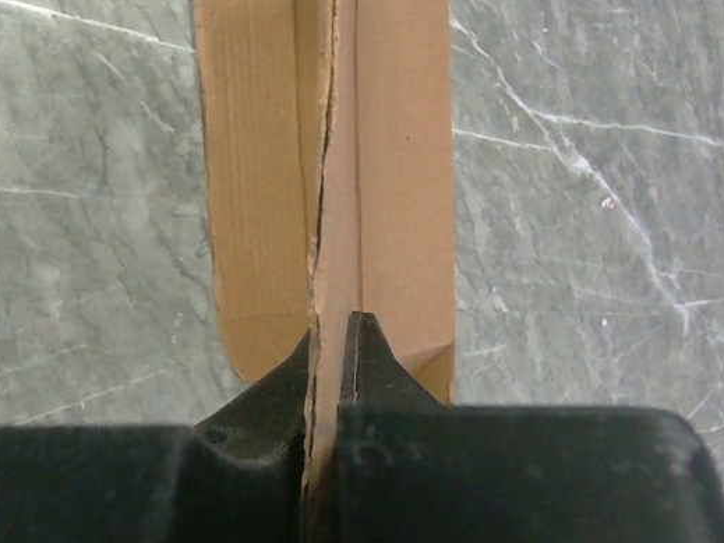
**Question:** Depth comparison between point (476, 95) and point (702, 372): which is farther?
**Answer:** point (702, 372)

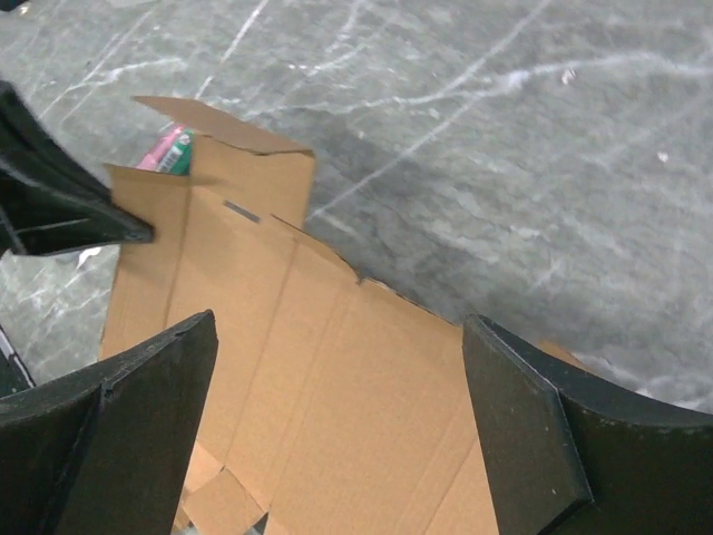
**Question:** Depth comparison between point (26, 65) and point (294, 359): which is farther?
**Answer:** point (26, 65)

